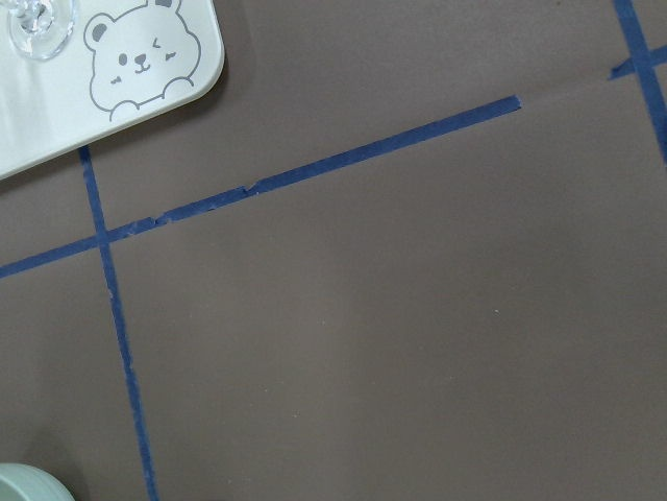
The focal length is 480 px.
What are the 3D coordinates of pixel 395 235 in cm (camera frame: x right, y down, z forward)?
(4.1, -0.9, 32.5)

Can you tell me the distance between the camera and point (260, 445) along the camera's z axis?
0.346m

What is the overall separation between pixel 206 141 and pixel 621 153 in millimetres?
281

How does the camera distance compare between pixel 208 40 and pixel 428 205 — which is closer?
pixel 428 205

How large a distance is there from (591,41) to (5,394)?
51.8 centimetres

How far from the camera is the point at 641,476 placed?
28.2 cm

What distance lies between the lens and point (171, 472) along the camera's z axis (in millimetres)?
365

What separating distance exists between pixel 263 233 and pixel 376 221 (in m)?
0.084

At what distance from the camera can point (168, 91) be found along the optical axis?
371mm

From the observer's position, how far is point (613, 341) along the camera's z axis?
0.945 feet

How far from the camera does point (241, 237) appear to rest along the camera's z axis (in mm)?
355

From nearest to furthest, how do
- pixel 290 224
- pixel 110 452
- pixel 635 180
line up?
pixel 635 180 < pixel 290 224 < pixel 110 452

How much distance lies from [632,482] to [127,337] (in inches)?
14.10

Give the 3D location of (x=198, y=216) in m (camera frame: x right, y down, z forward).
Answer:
(-0.103, -0.024, 0.365)

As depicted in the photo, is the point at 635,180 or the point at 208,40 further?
the point at 208,40

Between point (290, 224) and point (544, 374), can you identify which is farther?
point (290, 224)

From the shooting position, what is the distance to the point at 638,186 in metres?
0.287

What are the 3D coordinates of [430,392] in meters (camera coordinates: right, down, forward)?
(0.063, 0.094, 0.316)

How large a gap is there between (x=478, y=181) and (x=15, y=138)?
38.3cm

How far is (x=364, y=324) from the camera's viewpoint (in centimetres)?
32.9

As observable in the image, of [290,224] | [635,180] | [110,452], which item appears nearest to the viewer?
[635,180]

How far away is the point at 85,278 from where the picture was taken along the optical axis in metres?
0.391

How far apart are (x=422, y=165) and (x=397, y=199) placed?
2.8 centimetres
